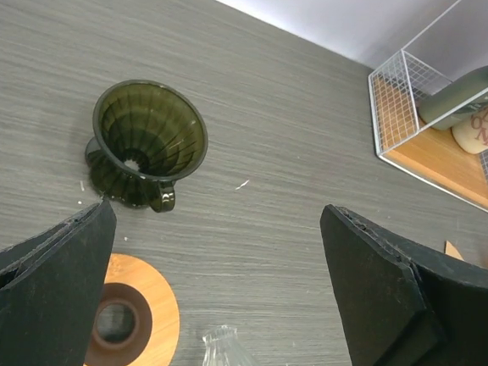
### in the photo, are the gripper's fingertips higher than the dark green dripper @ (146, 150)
No.

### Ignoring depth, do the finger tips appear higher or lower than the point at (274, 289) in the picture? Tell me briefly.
In the picture, the finger tips appear higher than the point at (274, 289).

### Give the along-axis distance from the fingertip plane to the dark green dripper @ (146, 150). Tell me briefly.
Estimated 18.1 cm.

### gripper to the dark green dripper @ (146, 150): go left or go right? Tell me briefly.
Hmm, left.

